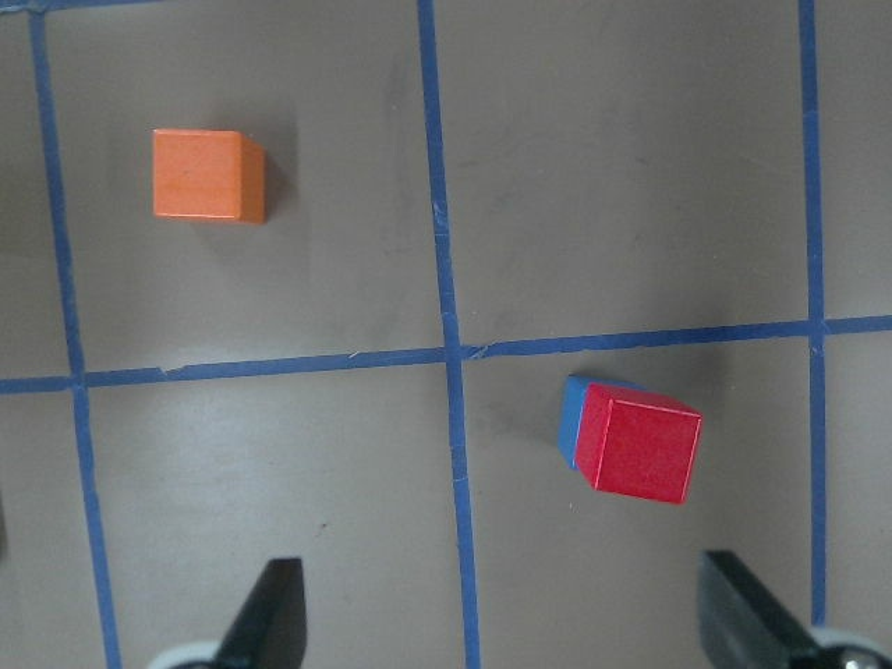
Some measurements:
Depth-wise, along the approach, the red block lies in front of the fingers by 0.168 m.
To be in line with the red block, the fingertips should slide 0.083 m right.
